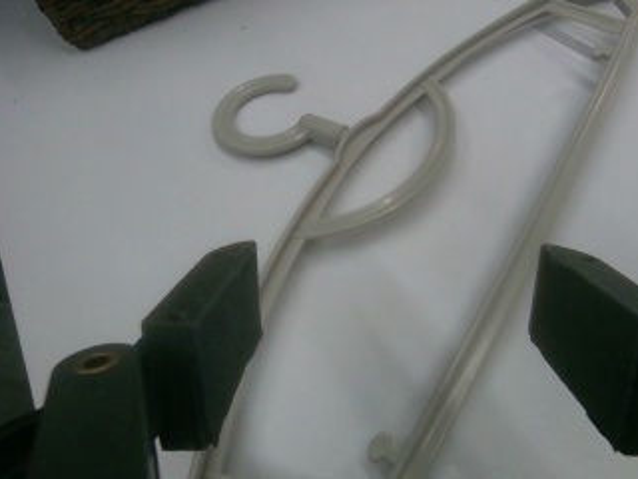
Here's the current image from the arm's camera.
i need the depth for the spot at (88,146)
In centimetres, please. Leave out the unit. 25.1
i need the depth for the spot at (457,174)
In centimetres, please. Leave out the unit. 20.7
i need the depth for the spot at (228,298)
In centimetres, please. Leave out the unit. 8.1
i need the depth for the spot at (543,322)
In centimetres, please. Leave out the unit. 9.1
